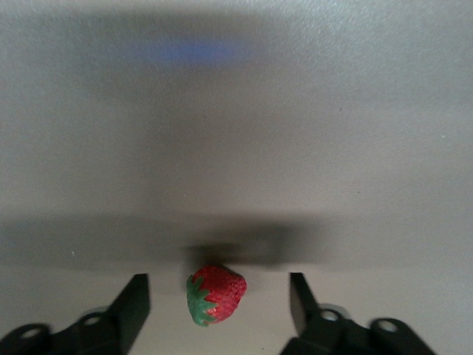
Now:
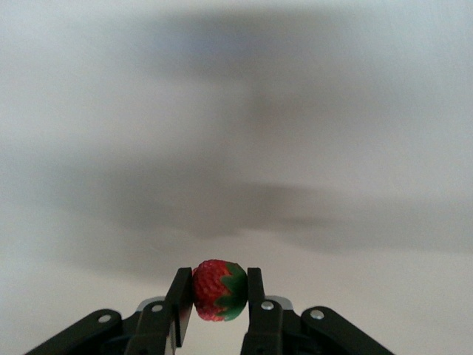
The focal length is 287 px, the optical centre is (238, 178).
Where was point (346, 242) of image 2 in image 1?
[325, 207]
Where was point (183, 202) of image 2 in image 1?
[92, 170]
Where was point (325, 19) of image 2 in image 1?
out of view
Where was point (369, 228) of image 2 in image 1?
[353, 184]
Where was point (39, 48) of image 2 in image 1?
out of view
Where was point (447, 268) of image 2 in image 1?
[440, 227]
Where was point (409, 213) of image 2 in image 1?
[401, 158]
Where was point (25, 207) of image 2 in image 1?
out of view
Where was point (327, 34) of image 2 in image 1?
out of view
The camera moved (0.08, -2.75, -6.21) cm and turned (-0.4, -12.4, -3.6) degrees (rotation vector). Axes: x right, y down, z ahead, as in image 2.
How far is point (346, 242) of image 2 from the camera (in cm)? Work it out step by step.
Same point in image 1: (325, 207)
Lens distortion: small
With the camera's turn undone = (325, 207) rotated by (0.4, 12.4, 3.6) degrees = (396, 216)
Parallax in x = 396 - 346 = 50 px
Pixels from centre = 396 - 238 = 158 px
Depth = (focal length · move right - pixels from centre · move ahead) / parallax = (287 · 0.08 - 158 · (-6.21)) / 50 = (22.96 - (-981.18)) / 50 = 1004.14 / 50 = 20.1 cm
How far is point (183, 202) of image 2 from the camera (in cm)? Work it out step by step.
Same point in image 1: (92, 170)
Lens distortion: small
With the camera's turn undone = (92, 170) rotated by (0.4, 12.4, 3.6) degrees = (164, 162)
Parallax in y = 162 - 202 = -40 px
Pixels from centre = 162 - 178 = -16 px
Depth = (focal length · move down - pixels from centre · move ahead) / parallax = (287 · (-2.75) - (-16) · (-6.21)) / (-40) = (-789.25 - 99.36) / (-40) = -888.61 / (-40) = 22.2 cm
